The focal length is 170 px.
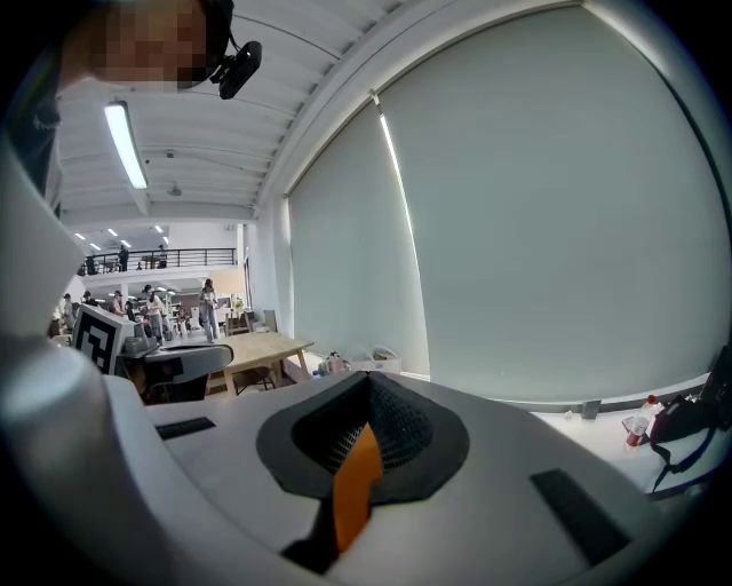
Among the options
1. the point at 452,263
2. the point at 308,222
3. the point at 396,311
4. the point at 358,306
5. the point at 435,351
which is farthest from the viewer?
the point at 308,222

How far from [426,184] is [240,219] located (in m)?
3.22

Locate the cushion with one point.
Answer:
(356, 493)

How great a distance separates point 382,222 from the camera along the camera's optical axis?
105.6cm

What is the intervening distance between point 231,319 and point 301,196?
279.8 cm

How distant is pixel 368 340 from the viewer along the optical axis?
125.7 centimetres

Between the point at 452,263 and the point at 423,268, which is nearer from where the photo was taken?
the point at 452,263

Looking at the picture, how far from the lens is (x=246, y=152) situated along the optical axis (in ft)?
4.93

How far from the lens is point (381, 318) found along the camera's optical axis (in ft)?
3.77

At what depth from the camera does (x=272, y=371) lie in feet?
6.99

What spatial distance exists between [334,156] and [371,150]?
473 mm

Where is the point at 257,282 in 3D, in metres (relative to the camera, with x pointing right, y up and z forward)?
(-2.079, 0.086, 2.970)

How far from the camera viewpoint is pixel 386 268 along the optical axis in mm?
1080

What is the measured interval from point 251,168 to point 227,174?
35.9 centimetres

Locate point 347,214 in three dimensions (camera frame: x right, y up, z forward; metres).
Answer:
(-0.160, 0.557, 1.279)

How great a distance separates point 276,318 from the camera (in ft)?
7.38

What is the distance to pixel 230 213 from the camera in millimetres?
2455

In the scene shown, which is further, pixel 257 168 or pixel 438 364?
pixel 257 168
